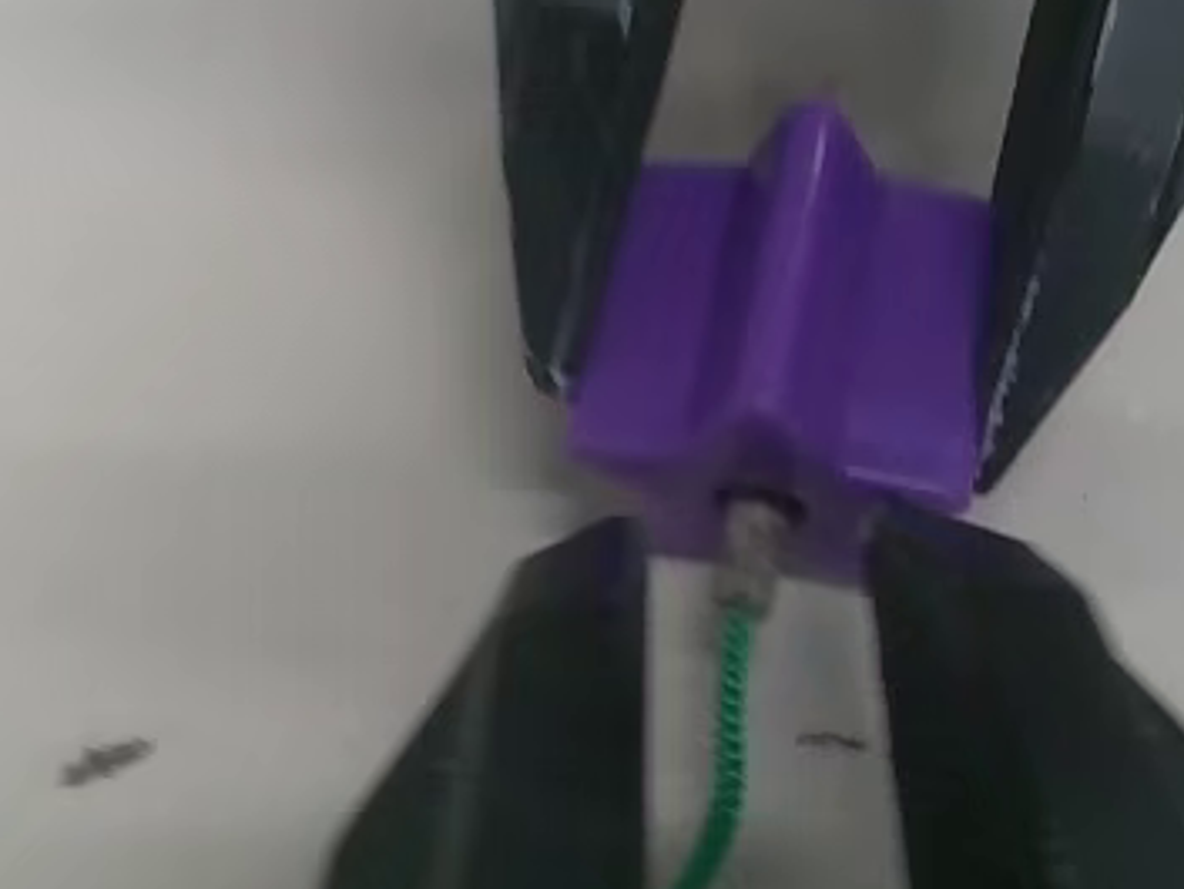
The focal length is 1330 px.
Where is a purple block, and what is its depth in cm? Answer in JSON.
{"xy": [793, 303], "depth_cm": 10.0}
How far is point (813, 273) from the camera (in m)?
0.102
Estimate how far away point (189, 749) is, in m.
0.106
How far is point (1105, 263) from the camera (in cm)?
9.7
